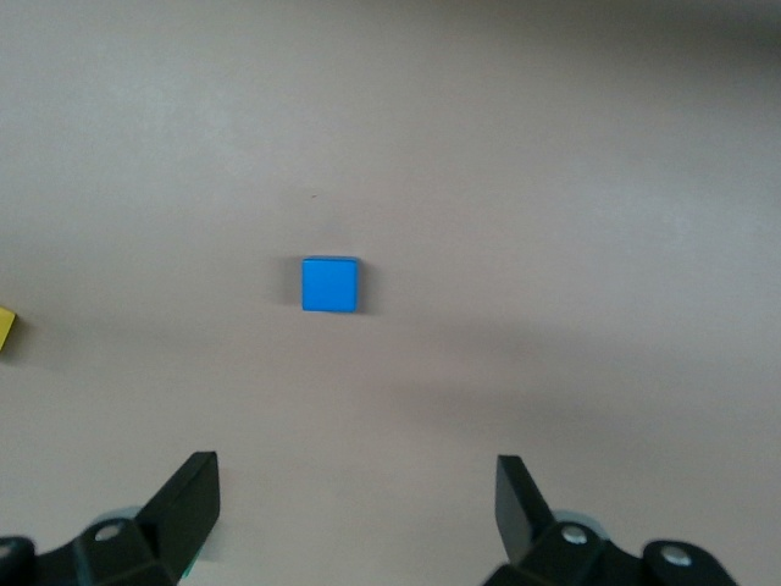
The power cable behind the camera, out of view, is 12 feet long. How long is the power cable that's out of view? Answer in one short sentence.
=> The power cable is 12 feet long.
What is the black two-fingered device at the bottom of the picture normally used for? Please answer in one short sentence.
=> It is normally used for gripping and picking up objects.
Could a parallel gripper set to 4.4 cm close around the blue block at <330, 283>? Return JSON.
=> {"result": false}
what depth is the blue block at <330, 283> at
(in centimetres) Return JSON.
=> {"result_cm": 44.2}
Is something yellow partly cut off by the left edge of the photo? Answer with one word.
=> Yes
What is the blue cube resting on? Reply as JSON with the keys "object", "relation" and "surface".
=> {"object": "blue cube", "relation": "on", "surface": "plain greyish surface"}
